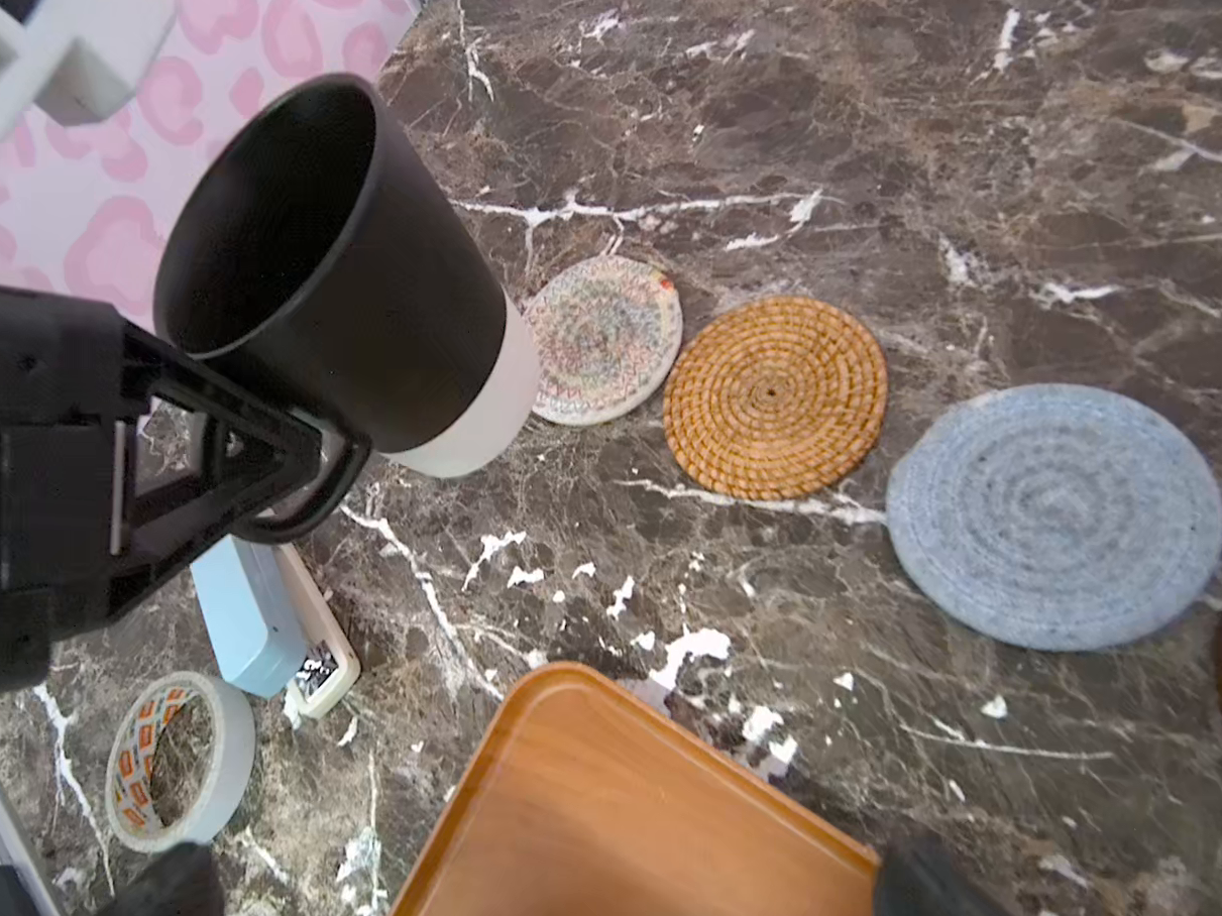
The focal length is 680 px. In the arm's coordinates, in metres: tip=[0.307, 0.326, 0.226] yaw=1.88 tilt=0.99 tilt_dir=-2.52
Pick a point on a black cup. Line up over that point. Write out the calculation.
Black cup: pixel (329, 291)
Spot straight below the gripper: (763, 855)
Gap right in the image ≈ -0.056 m
Gap up in the image ≈ 0.118 m
Image right, in the arm's axes = (cos(yaw), sin(yaw)) = (cos(1.88), sin(1.88)) = (-0.304, 0.953)
Image up, in the arm's axes = (-sin(yaw), cos(yaw)) = (-0.953, -0.304)
Move = gap right × image right + gap up × image up = -0.056 × (-0.304, 0.953) + 0.118 × (-0.953, -0.304) = (-0.095, -0.089) m
New position = tip + move = (0.307, 0.326) + (-0.095, -0.089) = (0.212, 0.237) m
Length of the move = √((-0.095)² + (-0.089)²) = 0.130 m
Lined up to begin with (within 0.02 m)? 0.130 ≥ 0.02, so no
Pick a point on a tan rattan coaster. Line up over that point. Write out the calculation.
Tan rattan coaster: pixel (780, 382)
Spot straight below the gripper: (763, 855)
Gap right in the image ≈ 0.036 m
Gap up in the image ≈ 0.196 m
Image right, in the arm's axes = (cos(yaw), sin(yaw)) = (cos(1.88), sin(1.88)) = (-0.304, 0.953)
Image up, in the arm's axes = (-sin(yaw), cos(yaw)) = (-0.953, -0.304)
Move = gap right × image right + gap up × image up = 0.036 × (-0.304, 0.953) + 0.196 × (-0.953, -0.304) = (-0.198, -0.025) m
New position = tip + move = (0.307, 0.326) + (-0.198, -0.025) = (0.109, 0.301) m
Length of the move = √((-0.198)² + (-0.025)²) = 0.200 m
Lined up to begin with (within 0.02 m)? 0.200 ≥ 0.02, so no
